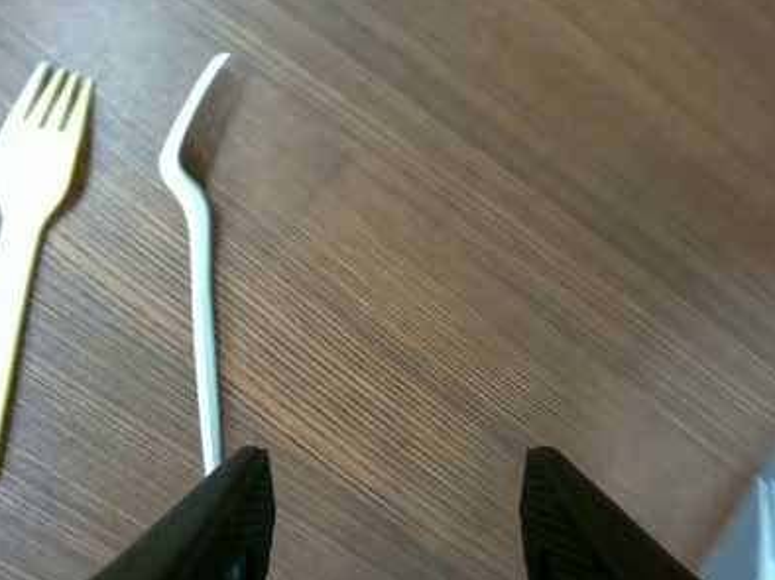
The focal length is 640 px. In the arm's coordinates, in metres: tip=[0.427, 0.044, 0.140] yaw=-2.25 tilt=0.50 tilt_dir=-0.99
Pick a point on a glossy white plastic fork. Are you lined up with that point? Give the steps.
Glossy white plastic fork: at (191, 197)
Spot straight below the gripper: (333, 344)
Gap right in the picture ≈ -0.053 m
Gap up in the picture ≈ 0.055 m
Picture right, in the arm's axes = (cos(yaw), sin(yaw)) = (cos(-2.25), sin(-2.25)) = (-0.628, -0.778)
Picture up, in the arm's axes = (-sin(yaw), cos(yaw)) = (0.778, -0.628)
Move = gap right × picture right + gap up × picture up = -0.053 × (-0.628, -0.778) + 0.055 × (0.778, -0.628) = (0.076, 0.007) m
Target = tip + move = (0.427, 0.044) + (0.076, 0.007) = (0.503, 0.051) m
Distance to move = √(0.076² + 0.007²) = 0.076 m
Lined up (within 0.02 m)? 0.076 ≥ 0.02, so no
